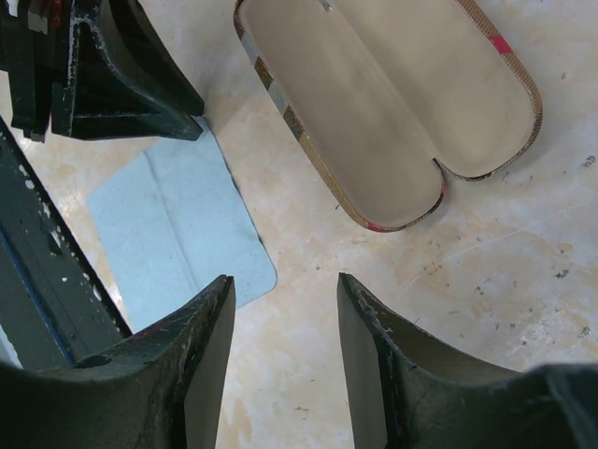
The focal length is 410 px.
Range to the plaid case at column 395, row 103 in centimeters? Just the number.
Answer: 23.4
Estimate the distance from the camera to point column 163, row 266. (Unit: centimeters) Just the number.
Answer: 30.3
Compared with point column 0, row 215, is point column 597, row 358 closer to the camera?
Answer: Yes
Tell me the distance from the viewpoint to point column 474, row 228. (Unit: centimeters) Just the number.
Answer: 21.9
